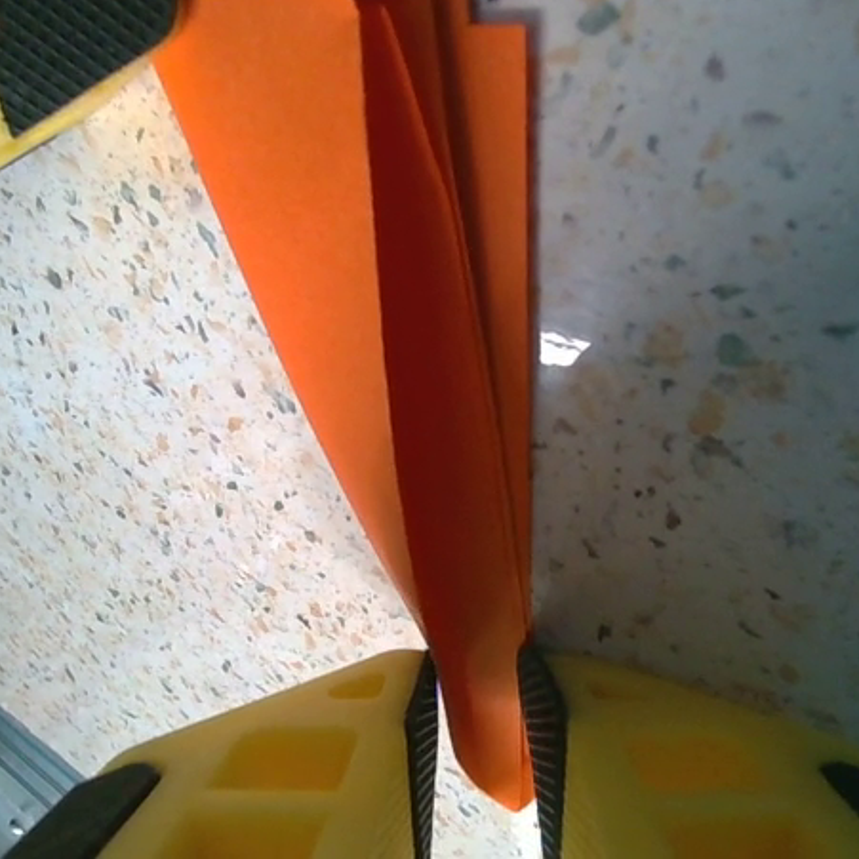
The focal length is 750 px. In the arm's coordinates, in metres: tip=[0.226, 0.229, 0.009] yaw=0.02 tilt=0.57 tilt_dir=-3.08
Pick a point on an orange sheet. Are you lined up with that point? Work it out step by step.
Orange sheet: pixel (351, 115)
Going straight down, the gripper lands at: (486, 686)
Error right in the image ≈ -0.013 m
Error up in the image ≈ 0.066 m
Image right, in the arm's axes = (cos(yaw), sin(yaw)) = (cos(0.02), sin(0.02)) = (1.000, 0.020)
Image up, in the arm's axes = (-sin(yaw), cos(yaw)) = (-0.020, 1.000)
Move = error right * image right + error up * image up = -0.013 * (1.000, 0.020) + 0.066 * (-0.020, 1.000) = (-0.014, 0.066) m
Target = tip + move = (0.226, 0.229) + (-0.014, 0.066) = (0.212, 0.295) m
Distance to move = sqrt((-0.014)^2 + 0.066^2) = 0.067 m
Lined up (within 0.02 m)? 0.067 >= 0.02, so no
